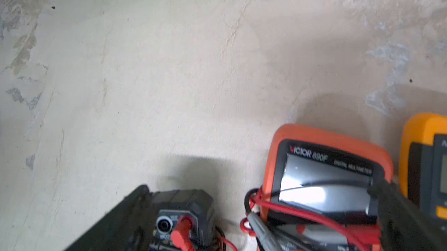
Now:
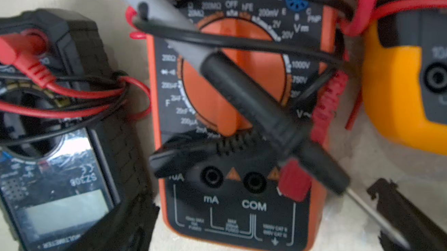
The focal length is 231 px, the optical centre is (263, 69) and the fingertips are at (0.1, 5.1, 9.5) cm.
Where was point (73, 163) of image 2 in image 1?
out of view
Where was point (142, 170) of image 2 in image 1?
out of view
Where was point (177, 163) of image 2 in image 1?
out of view
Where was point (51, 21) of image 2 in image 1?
[198, 209]
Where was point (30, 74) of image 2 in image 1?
out of view
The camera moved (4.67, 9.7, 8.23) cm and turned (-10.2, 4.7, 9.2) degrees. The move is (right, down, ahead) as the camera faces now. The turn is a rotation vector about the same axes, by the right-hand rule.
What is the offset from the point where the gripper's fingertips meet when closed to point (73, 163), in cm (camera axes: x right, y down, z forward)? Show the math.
In image 1: out of view, so can't triangulate
Estimated depth ≈ 11.5 cm
Right of the camera ≈ -9.5 cm
Down from the camera ≈ 4.4 cm
Offset = (right, down, depth) - fingertips = (-9.5, 4.4, 11.5) - (0.1, 5.1, 9.5) = (-9.6, -0.7, 2.0) cm
Between the fingers? no
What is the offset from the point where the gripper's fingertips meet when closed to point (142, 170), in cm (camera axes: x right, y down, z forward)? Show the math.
In image 1: out of view, so can't triangulate
Estimated depth ≈ 13.7 cm
Right of the camera ≈ -7.2 cm
Down from the camera ≈ 5.6 cm
Offset = (right, down, depth) - fingertips = (-7.2, 5.6, 13.7) - (0.1, 5.1, 9.5) = (-7.3, 0.5, 4.2) cm
Between the fingers? no
